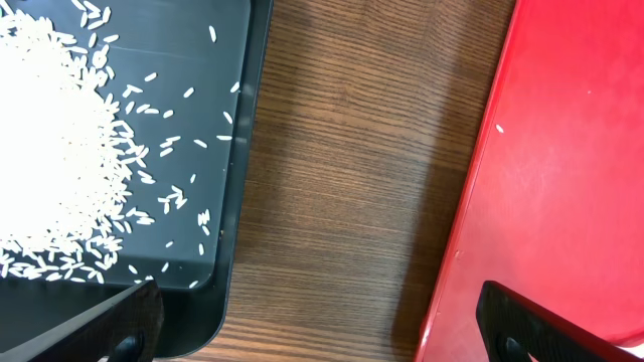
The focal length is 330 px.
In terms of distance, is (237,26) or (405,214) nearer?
(237,26)

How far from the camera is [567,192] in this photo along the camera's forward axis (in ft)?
0.703

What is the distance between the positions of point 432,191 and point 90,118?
0.186 m

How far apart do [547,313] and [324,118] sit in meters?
0.131

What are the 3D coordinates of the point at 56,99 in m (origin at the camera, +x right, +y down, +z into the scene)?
(-0.122, -0.038, 0.148)

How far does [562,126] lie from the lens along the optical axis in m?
0.201

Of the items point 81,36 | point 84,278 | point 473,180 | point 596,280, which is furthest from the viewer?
point 596,280

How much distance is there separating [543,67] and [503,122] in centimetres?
3.8

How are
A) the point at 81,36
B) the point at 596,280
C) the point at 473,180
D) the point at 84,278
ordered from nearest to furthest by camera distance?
the point at 81,36 → the point at 84,278 → the point at 473,180 → the point at 596,280

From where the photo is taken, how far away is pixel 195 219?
17.4 cm

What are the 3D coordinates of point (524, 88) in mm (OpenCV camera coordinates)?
(118, -55, 190)

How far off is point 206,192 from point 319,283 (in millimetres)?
86

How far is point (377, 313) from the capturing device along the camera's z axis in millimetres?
213

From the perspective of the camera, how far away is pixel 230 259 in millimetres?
142

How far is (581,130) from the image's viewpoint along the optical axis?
0.204 m

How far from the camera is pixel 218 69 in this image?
0.158 m

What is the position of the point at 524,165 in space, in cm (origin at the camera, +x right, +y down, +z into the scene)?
(12.6, -1.1, 20.3)

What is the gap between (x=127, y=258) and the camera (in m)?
0.172

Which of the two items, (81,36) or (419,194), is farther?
(419,194)

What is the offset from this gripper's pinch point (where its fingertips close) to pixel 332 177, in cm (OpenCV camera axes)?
(0.6, -3.6, 9.0)

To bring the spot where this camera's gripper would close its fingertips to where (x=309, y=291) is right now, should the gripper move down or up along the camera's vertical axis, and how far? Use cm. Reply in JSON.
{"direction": "down", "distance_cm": 3.3}

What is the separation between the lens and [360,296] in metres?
0.208

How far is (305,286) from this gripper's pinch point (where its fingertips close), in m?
0.108

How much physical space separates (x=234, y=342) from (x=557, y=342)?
0.181 metres

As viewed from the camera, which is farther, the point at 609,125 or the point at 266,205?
the point at 609,125

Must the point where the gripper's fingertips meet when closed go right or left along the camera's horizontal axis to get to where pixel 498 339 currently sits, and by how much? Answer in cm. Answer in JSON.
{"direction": "right", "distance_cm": 4.7}

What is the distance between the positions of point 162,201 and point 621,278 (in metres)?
0.322
